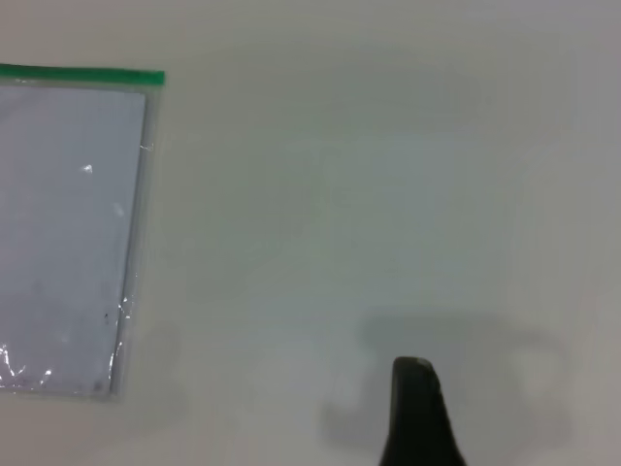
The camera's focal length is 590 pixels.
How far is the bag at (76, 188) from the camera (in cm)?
43.3
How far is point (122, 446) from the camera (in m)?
0.397
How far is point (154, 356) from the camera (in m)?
0.408
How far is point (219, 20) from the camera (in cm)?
45.7
